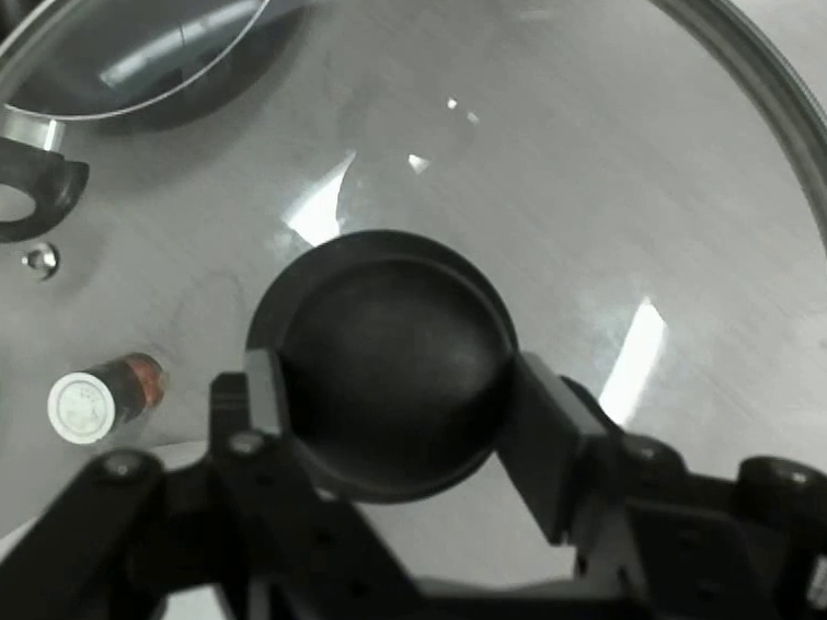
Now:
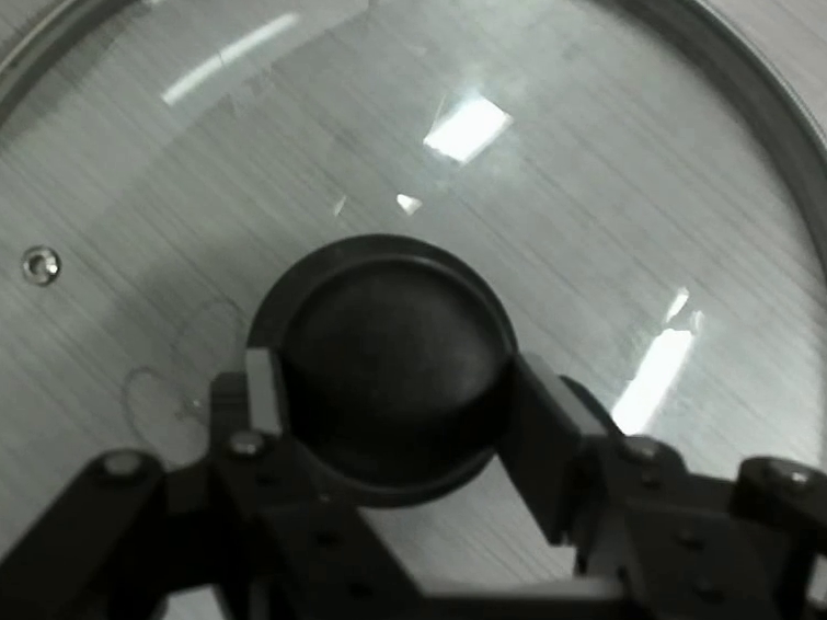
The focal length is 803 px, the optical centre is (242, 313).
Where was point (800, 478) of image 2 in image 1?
on the gripper
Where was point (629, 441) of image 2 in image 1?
on the gripper
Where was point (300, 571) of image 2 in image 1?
on the gripper
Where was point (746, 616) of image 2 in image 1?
on the gripper
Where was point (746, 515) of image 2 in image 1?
on the gripper
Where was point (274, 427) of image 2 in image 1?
on the gripper
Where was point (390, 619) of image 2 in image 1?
on the gripper
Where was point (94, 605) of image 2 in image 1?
on the gripper
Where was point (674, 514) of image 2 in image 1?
on the gripper
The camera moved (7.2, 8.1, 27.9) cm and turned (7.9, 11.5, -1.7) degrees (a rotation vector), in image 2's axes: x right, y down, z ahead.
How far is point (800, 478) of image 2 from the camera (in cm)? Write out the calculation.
In image 1: it moves with the camera, so can't triangulate
Estimated depth ≈ 11.7 cm
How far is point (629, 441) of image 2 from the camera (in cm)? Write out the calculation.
In image 1: it moves with the camera, so can't triangulate
Estimated depth ≈ 12.9 cm
